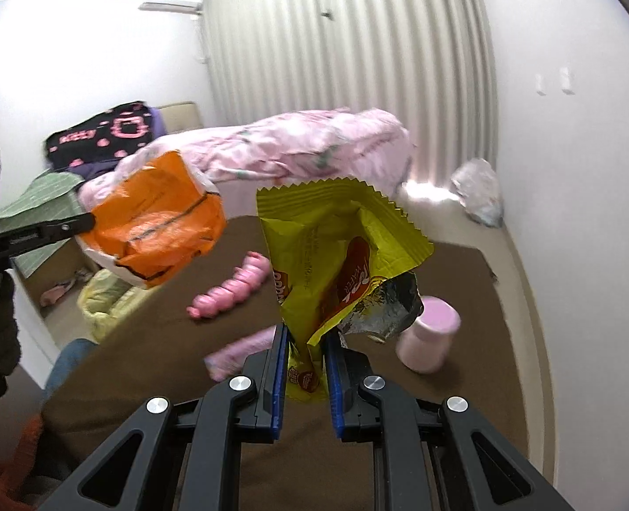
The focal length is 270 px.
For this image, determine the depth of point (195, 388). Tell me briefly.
It's roughly 0.24 m from the lens.

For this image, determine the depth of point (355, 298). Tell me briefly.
It's roughly 0.09 m from the lens.

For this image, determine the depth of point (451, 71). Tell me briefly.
It's roughly 1.58 m from the lens.

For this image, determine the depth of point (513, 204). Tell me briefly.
It's roughly 1.31 m from the lens.

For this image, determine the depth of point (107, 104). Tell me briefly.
It's roughly 1.51 m from the lens.

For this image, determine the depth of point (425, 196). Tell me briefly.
It's roughly 2.11 m from the lens.

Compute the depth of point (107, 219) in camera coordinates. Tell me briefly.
That's 0.21 m.

